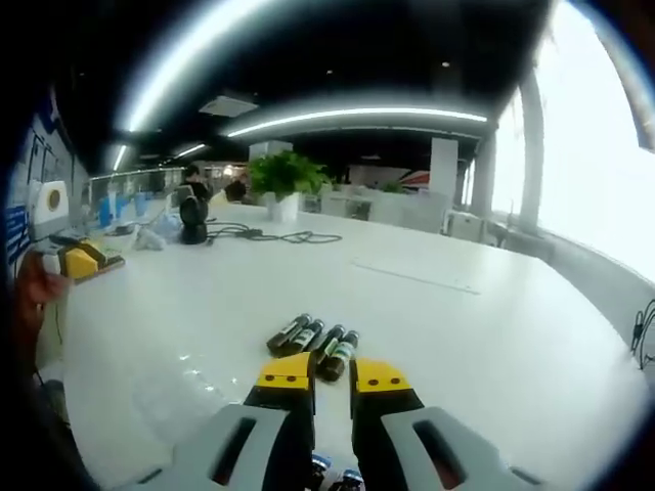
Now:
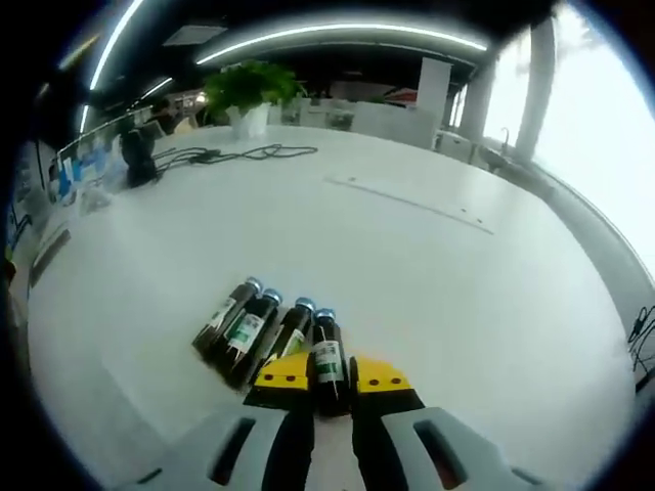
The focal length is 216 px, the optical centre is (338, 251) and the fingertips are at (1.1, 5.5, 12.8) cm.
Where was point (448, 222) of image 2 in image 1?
[452, 294]
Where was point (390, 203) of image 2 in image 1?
[399, 279]
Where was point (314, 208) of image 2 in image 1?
[342, 282]
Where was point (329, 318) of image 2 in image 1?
[350, 335]
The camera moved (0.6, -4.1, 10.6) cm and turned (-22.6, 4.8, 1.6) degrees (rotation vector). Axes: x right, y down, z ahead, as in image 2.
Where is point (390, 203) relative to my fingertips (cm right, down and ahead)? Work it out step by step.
Match in image 1: (399, 279)
Lens distortion: too large to triangulate
Depth by eye ~ 31.5 cm
Right of the camera ~ 7.9 cm
Down from the camera ~ -7.4 cm
From the fingertips = (right, down, depth) - fingertips = (7.9, -7.4, 31.5) - (1.1, 5.5, 12.8) = (6.8, -12.9, 18.7) cm
If I closed now, would that point be between the fingertips? no
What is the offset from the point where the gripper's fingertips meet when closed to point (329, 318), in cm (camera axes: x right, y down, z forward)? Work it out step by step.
Match in image 1: (350, 335)
Lens distortion: too large to triangulate
Depth by eye ~ 14.0 cm
Right of the camera ~ -0.6 cm
Down from the camera ~ 4.5 cm
From the fingertips = (right, down, depth) - fingertips = (-0.6, 4.5, 14.0) - (1.1, 5.5, 12.8) = (-1.7, -1.0, 1.2) cm
If I closed now, would that point be between the fingertips? maybe
